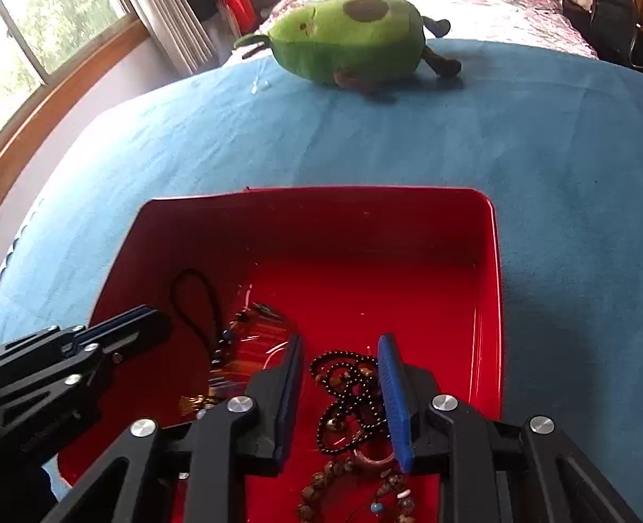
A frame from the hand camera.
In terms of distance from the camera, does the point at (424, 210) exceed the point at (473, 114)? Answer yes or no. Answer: no
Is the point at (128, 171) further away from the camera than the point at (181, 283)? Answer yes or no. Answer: yes
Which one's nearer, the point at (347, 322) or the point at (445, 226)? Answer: the point at (445, 226)
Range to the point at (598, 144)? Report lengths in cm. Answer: approx. 21.3 cm
